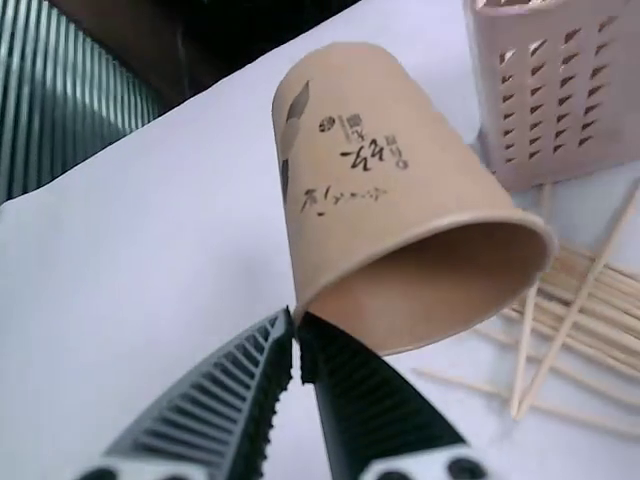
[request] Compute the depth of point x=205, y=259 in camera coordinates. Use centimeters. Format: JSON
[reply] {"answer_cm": 44}
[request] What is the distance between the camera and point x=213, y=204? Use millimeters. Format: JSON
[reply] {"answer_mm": 458}
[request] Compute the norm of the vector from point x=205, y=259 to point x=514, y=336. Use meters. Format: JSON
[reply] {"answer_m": 0.28}
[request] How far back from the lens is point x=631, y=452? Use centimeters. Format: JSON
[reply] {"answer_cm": 27}
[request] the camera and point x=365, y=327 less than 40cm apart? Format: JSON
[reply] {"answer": true}
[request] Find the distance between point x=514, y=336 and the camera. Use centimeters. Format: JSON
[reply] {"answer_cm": 31}
